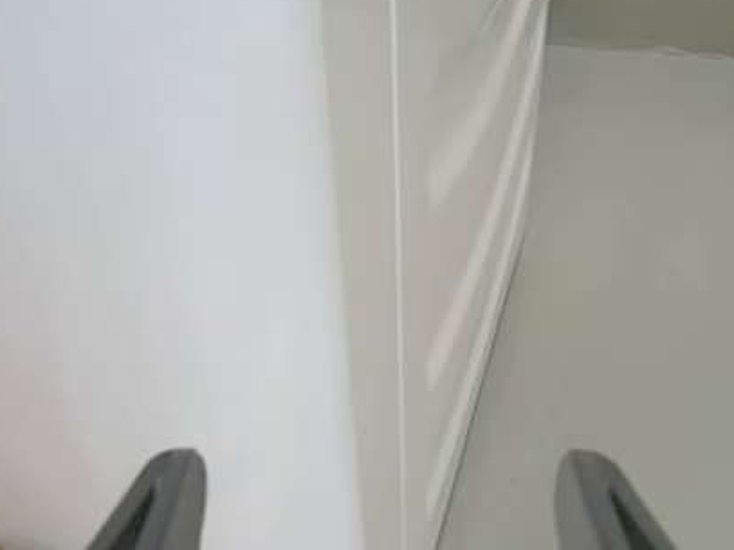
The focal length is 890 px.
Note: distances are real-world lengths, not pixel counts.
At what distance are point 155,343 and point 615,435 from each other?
1.216 feet

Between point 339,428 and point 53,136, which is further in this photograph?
point 339,428

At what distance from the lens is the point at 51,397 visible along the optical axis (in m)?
0.269

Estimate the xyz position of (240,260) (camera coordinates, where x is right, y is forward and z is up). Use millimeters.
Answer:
(-31, 207, 3)

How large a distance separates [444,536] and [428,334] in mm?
212

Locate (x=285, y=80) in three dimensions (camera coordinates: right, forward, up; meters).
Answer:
(-0.016, 0.172, 0.037)

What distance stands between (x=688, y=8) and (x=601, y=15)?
0.077m

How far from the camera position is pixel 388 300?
0.243 m

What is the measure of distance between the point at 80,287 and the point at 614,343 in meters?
0.435

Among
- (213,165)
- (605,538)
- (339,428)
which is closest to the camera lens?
(605,538)

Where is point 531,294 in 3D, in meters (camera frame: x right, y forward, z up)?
(0.113, 0.630, -0.015)

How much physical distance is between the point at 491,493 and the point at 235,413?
0.294m

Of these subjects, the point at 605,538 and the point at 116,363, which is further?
the point at 116,363

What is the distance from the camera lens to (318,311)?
0.212 meters

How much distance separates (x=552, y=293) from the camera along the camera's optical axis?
0.629m

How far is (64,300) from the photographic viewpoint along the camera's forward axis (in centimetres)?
23.6

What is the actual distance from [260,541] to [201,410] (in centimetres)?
6.5

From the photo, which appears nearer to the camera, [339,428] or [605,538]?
[605,538]

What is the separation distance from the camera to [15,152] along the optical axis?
20.5 centimetres

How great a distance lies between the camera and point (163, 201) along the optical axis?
7.98 inches

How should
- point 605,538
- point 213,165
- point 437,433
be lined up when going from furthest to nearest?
point 437,433 > point 213,165 > point 605,538

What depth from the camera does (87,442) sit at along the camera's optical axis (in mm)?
280

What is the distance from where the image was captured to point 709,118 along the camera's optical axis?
0.775 metres
